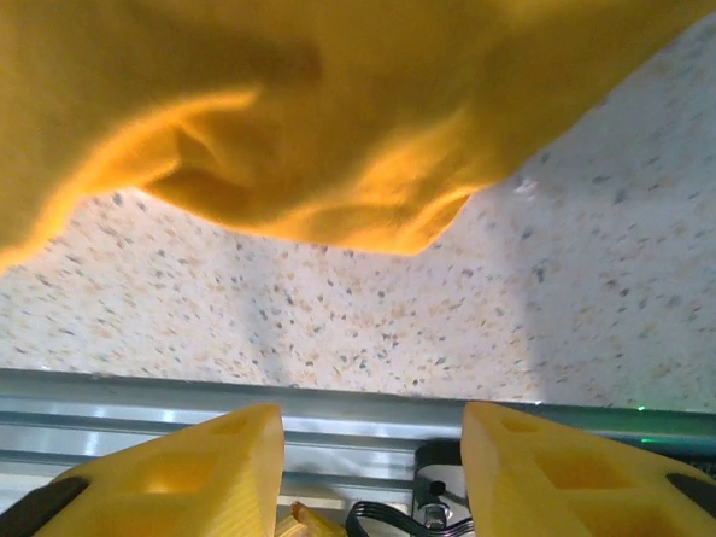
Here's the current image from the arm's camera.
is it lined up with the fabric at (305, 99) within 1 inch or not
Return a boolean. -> false
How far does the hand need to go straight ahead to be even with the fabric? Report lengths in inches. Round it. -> 2
